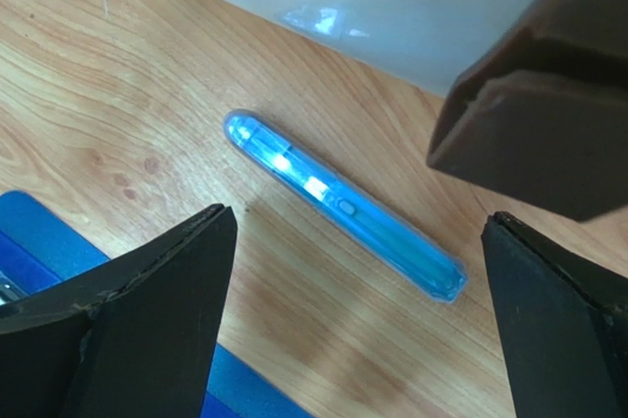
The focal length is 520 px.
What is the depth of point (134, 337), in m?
0.085
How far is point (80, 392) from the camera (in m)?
0.069
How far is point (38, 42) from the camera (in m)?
0.168
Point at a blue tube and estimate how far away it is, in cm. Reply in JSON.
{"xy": [379, 230], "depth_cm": 15.4}
